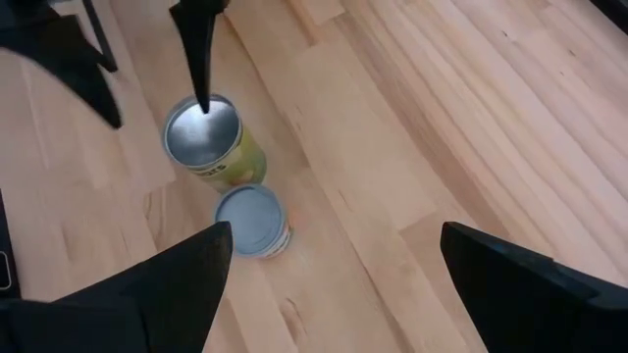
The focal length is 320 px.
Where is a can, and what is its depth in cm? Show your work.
Position in the image: (210, 143)
Opposite edges: (182, 101), (235, 185)
Size in the image = √((235 − 182)² + (185 − 101)²) = 99 px
True size ≈ 8.5 cm
Depth = focal length × true size / size in the image = 320 × 8.5 / 99 = 27.5 cm
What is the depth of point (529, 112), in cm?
34.3
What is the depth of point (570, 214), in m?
0.309
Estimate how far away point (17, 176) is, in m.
0.377
